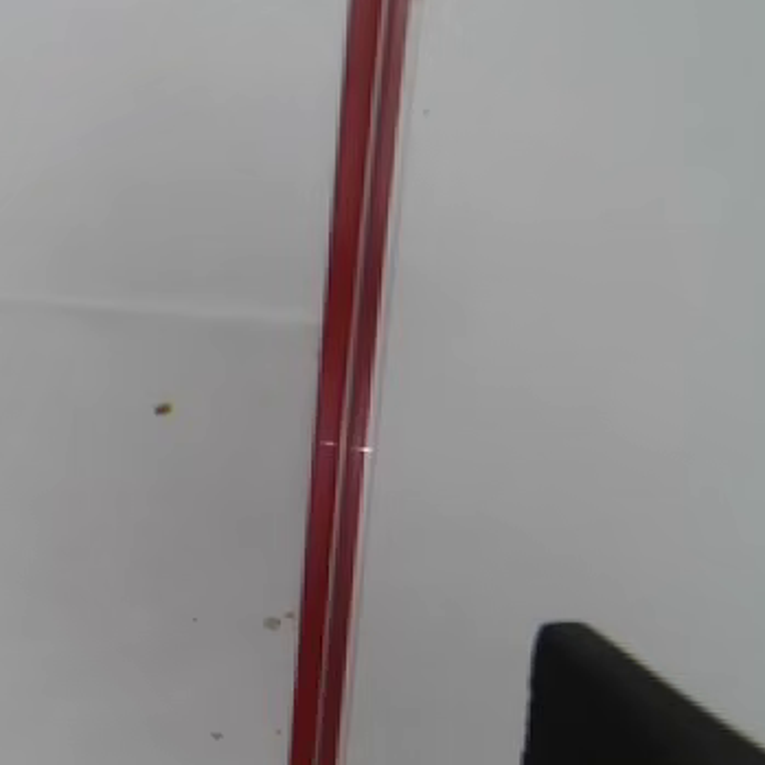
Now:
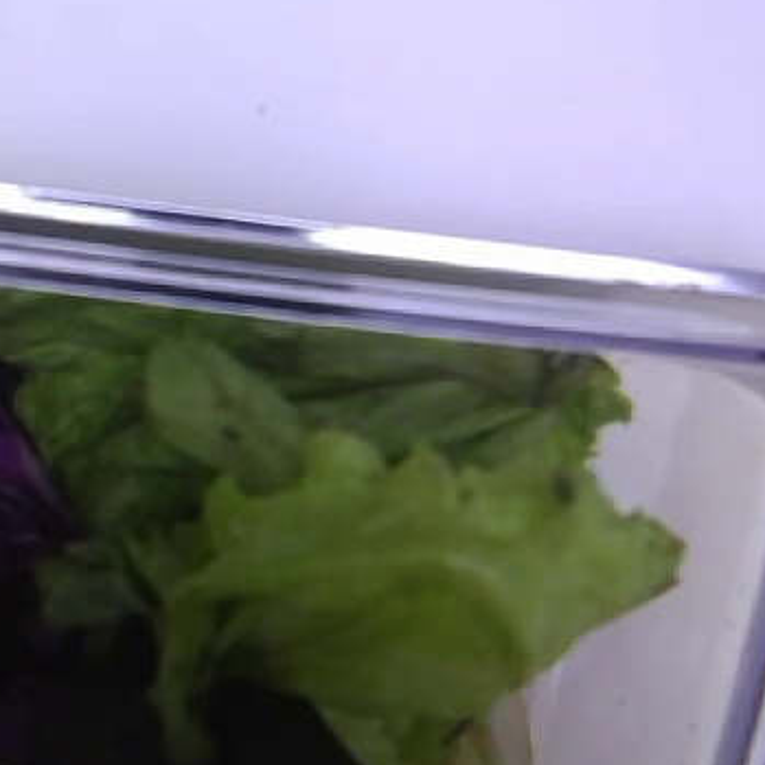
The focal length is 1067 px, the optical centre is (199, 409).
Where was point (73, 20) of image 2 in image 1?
out of view
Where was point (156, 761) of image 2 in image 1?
on the gripper
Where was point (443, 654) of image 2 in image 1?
out of view
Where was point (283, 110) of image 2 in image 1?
out of view
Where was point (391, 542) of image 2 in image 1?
out of view
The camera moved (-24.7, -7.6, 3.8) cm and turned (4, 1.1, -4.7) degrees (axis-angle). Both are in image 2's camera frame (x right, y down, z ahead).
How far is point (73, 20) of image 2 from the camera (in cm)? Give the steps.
Match in image 1: out of view, so can't triangulate
Estimated depth ≈ 14.2 cm
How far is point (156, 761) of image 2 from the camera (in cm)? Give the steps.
Match in image 1: it moves with the camera, so can't triangulate
Estimated depth ≈ 8.8 cm
